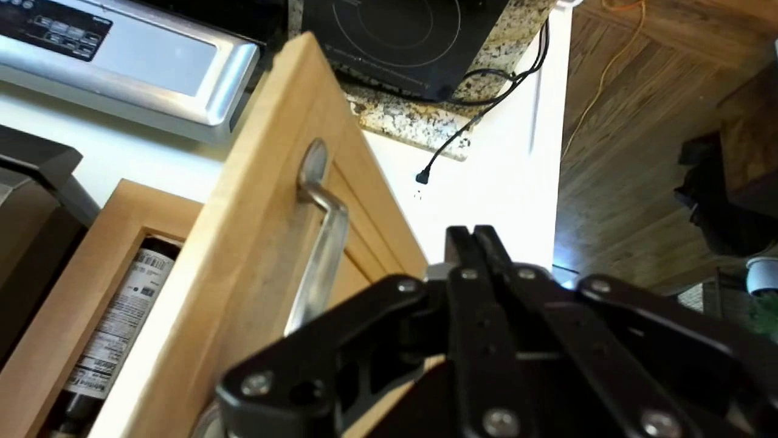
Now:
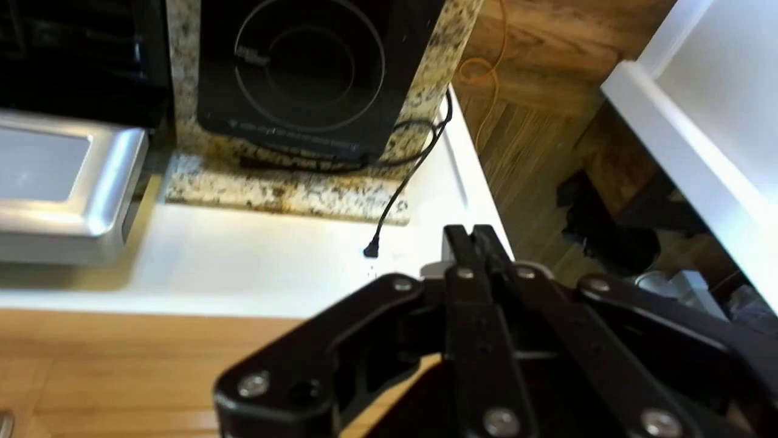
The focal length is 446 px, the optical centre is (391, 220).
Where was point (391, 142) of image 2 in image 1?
[467, 84]
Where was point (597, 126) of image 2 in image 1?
[755, 86]
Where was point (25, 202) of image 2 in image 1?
[169, 91]
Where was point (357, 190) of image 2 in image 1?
[429, 119]
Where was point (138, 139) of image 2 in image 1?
[251, 53]
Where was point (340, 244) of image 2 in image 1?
[398, 164]
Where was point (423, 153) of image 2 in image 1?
[497, 99]
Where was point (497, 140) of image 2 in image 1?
[628, 78]
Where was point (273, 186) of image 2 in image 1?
[357, 102]
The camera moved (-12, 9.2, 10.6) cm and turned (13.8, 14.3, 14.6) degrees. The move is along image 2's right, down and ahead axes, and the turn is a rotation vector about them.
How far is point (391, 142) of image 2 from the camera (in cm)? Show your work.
In image 1: (467, 84)
Lens distortion: small
Without the rotation = (467, 84) rotated by (-13.8, -14.3, -14.6) degrees = (333, 195)
Shift in x = 333 - 391 = -58 px
Pixels from centre = 333 - 391 = -58 px
Depth = (focal length * move right - pixels from centre * move ahead) / shift = (446 * (-12) - (-58) * 10.6) / (-58) = (-5352 - (-614.8)) / (-58) = -4737.2 / (-58) = 81.7 cm
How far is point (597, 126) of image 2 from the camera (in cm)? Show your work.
In image 1: (755, 86)
Lens distortion: small
Without the rotation = (755, 86) rotated by (-13.8, -14.3, -14.6) degrees = (562, 149)
Shift in x = 562 - 597 = -35 px
Pixels from centre = 562 - 391 = 171 px
Depth = (focal length * move right - pixels from centre * move ahead) / shift = (446 * (-12) - 171 * 10.6) / (-35) = (-5352 - 1812.6) / (-35) = -7164.6 / (-35) = 204.7 cm
